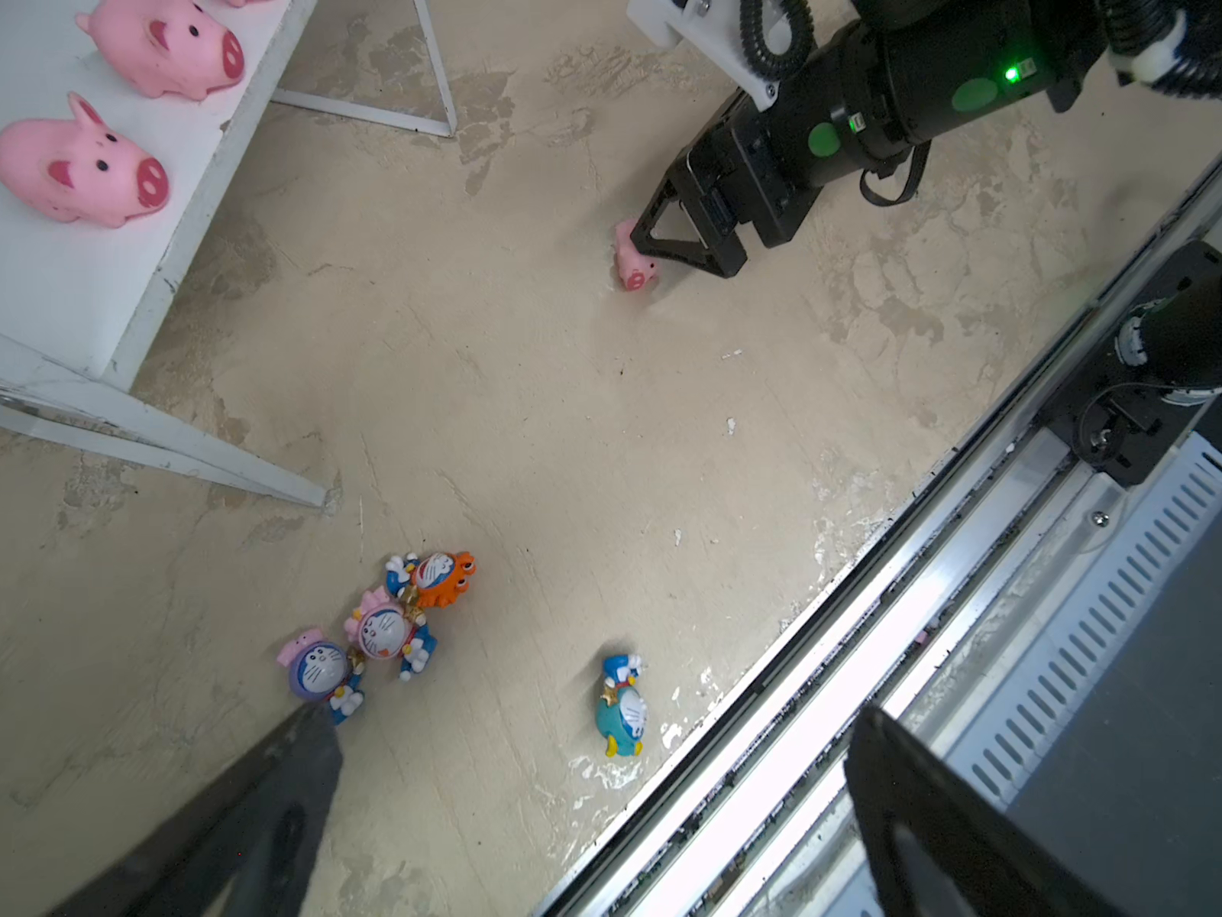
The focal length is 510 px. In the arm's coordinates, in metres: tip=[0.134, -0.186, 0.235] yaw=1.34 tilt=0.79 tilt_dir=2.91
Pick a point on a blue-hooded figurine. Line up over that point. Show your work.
Blue-hooded figurine: pixel (622, 708)
Spot straight below the gripper: (591, 664)
Gap right in the picture ≈ 0.016 m
Gap up in the picture ≈ -0.020 m
Picture right, in the arm's axes = (cos(yaw), sin(yaw)) = (cos(1.34), sin(1.34)) = (0.229, 0.973)
Picture up, in the arm's axes = (-sin(yaw), cos(yaw)) = (-0.973, 0.229)
Move = gap right * picture right + gap up * picture up = 0.016 * (0.229, 0.973) + (-0.020) * (-0.973, 0.229) = (0.023, 0.011) m
New position = tip + move = (0.134, -0.186) + (0.023, 0.011) = (0.157, -0.175) m
Distance to move = sqrt(0.023^2 + 0.011^2) = 0.025 m
Lined up to begin with (within 0.02 m)? 0.025 >= 0.02, so no
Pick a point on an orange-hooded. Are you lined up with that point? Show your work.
Orange-hooded: pixel (441, 577)
Spot straight below the gripper: (591, 664)
Gap right in the picture ≈ -0.087 m
Gap up in the picture ≈ 0.045 m
Picture right, in the arm's axes = (cos(yaw), sin(yaw)) = (cos(1.34), sin(1.34)) = (0.229, 0.973)
Picture up, in the arm's axes = (-sin(yaw), cos(yaw)) = (-0.973, 0.229)
Move = gap right * picture right + gap up * picture up = -0.087 * (0.229, 0.973) + 0.045 * (-0.973, 0.229) = (-0.064, -0.074) m
New position = tip + move = (0.134, -0.186) + (-0.064, -0.074) = (0.070, -0.260) m
Distance to move = sqrt((-0.064)^2 + (-0.074)^2) = 0.098 m
Lined up (within 0.02 m)? 0.098 >= 0.02, so no
